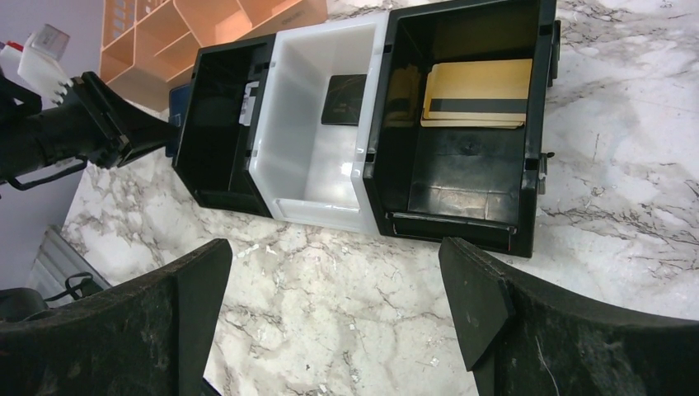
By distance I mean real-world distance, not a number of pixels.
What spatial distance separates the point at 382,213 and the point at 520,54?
17.6 cm

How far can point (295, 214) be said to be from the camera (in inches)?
13.82

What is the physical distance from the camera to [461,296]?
0.417 feet

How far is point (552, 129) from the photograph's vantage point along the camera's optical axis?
28.7 centimetres

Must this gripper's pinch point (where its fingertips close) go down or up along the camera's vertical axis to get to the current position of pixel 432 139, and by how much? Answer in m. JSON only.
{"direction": "up", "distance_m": 0.075}

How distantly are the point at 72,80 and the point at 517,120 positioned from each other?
0.462 meters

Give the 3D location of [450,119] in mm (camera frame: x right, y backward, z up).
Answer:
(88, -321, 73)

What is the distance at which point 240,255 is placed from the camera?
1.406ft

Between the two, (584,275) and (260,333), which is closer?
(584,275)

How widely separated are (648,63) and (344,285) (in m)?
0.308

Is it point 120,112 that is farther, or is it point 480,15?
point 120,112

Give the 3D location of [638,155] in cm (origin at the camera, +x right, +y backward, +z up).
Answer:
(20.8, -25.6, 3.3)

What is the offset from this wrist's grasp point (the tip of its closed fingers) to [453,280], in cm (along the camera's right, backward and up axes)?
(4.6, 1.3, -1.2)

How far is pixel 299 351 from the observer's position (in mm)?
366

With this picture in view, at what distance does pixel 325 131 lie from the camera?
394 mm

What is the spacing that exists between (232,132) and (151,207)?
0.650 ft

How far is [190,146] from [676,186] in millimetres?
439

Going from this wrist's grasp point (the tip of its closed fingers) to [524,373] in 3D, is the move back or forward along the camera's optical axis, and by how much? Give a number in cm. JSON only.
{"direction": "back", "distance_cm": 6.8}

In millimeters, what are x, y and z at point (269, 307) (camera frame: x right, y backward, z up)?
(-91, -393, -118)

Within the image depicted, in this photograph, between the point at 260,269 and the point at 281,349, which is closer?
the point at 281,349

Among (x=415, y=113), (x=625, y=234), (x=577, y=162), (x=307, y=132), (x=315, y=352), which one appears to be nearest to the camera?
(x=625, y=234)

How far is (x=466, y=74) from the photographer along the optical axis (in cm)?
31.6

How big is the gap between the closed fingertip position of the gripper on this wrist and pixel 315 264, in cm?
23.3

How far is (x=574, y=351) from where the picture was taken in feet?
0.207

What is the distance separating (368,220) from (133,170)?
1.519 feet

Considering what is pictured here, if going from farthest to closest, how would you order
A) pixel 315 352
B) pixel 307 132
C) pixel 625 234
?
pixel 307 132 > pixel 315 352 > pixel 625 234

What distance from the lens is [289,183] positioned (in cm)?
37.0
